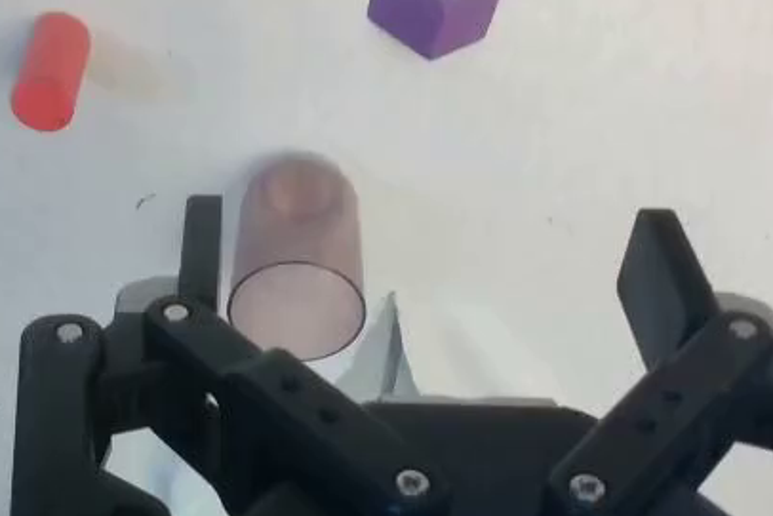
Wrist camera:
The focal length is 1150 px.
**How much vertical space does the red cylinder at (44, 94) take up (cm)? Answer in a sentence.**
Its top is 6.2 cm up.

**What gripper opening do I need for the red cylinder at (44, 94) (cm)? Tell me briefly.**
Around 2.6 cm, I'd say.

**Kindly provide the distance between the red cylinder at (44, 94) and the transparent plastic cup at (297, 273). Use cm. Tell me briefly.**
14.2 cm or so.

